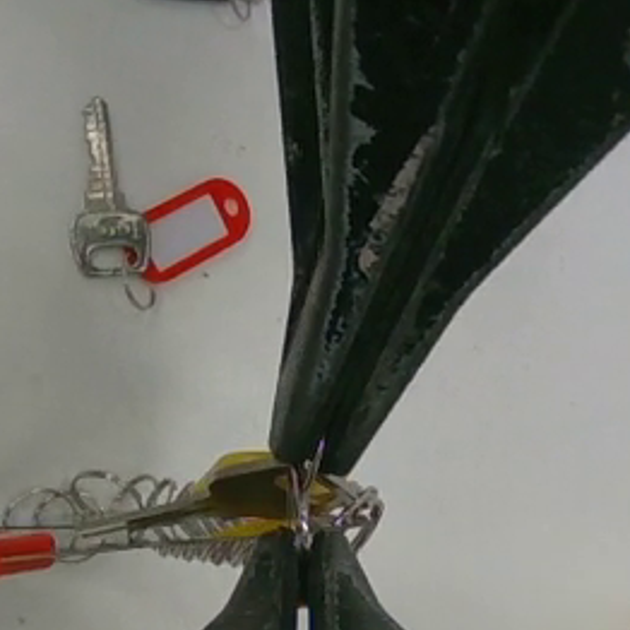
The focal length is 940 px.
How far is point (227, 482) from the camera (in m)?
0.146
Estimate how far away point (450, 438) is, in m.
0.388
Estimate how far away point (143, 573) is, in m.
0.298
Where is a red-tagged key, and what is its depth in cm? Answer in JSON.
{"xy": [200, 222], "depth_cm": 30.0}
